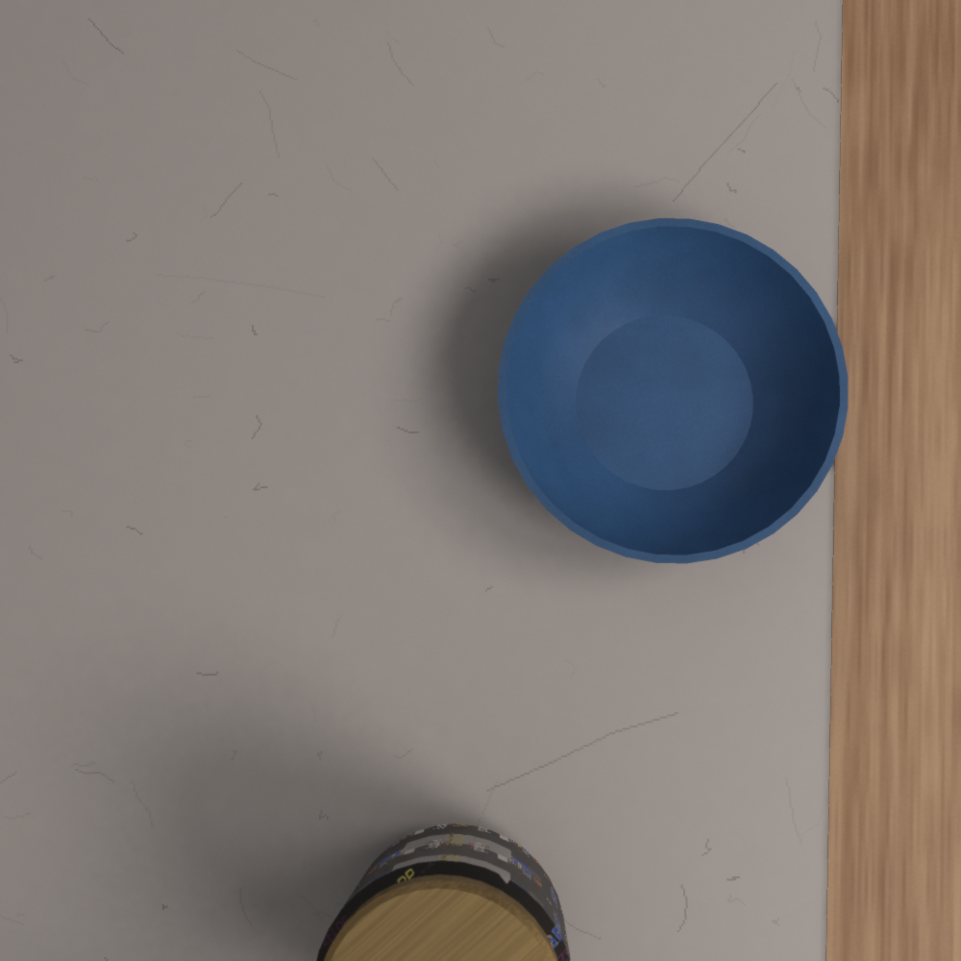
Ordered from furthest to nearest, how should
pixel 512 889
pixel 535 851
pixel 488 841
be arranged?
pixel 535 851, pixel 488 841, pixel 512 889

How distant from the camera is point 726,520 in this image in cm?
54.9

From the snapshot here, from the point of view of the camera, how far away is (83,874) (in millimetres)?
560

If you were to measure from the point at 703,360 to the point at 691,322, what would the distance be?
1.5cm

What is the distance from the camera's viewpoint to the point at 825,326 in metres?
0.54

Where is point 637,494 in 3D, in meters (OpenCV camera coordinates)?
(0.058, 0.005, 0.563)

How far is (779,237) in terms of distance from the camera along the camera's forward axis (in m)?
0.58

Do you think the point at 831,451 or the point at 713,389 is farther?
the point at 713,389

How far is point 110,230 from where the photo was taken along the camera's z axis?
23.05 inches

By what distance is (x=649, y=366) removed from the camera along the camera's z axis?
57.1cm

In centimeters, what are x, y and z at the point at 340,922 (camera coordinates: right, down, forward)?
(-4.2, 13.3, 45.7)

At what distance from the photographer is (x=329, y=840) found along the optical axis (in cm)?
55.9

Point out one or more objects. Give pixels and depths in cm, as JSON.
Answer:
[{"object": "bowl", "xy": [673, 390], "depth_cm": 56.9}]

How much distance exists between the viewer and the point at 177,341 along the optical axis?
0.58 meters

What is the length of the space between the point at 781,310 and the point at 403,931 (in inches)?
10.26

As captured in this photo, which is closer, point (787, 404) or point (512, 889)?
point (512, 889)

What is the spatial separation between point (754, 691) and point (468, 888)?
0.17 meters

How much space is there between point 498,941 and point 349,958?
4.3 centimetres
